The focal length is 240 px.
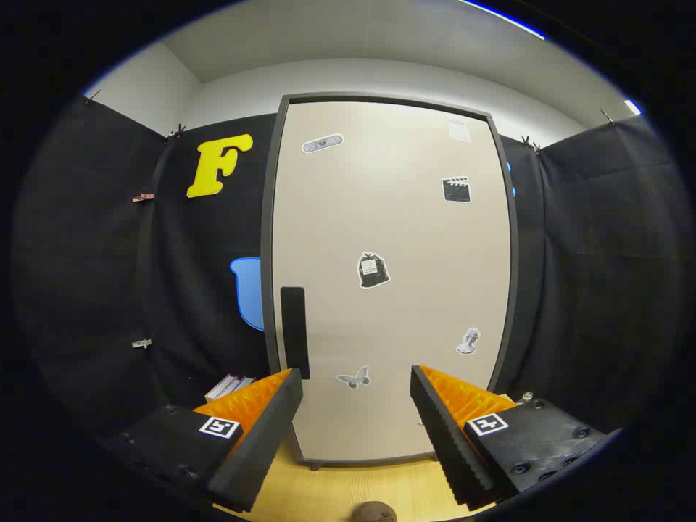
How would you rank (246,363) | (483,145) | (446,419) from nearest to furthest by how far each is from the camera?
1. (446,419)
2. (483,145)
3. (246,363)

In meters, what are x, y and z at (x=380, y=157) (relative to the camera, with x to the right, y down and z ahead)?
(0.048, -0.182, 0.331)

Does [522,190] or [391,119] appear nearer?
[391,119]

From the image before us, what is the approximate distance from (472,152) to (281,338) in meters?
0.46

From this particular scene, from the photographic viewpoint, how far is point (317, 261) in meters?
0.34

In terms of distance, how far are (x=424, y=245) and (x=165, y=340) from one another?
3.290ft

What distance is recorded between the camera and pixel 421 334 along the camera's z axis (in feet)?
1.07

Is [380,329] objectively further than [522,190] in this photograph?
No

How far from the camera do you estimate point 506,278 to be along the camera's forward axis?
313mm

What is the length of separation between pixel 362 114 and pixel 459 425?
17.91 inches

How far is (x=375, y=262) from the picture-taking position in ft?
1.09

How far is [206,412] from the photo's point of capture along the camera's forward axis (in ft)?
0.25

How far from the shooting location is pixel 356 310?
13.06 inches

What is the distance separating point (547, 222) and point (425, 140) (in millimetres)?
893

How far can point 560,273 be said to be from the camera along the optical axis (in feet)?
2.30

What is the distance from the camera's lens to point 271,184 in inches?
13.23

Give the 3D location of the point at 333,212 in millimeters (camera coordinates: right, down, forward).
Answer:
(-21, -79, 334)

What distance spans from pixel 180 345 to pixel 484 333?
1009mm

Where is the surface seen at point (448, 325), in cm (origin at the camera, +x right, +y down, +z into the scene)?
(15.1, 11.2, 32.4)

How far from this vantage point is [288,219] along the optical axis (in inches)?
13.27

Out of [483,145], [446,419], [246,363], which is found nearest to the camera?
[446,419]

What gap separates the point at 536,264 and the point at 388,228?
92.0cm

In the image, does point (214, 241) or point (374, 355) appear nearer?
point (374, 355)
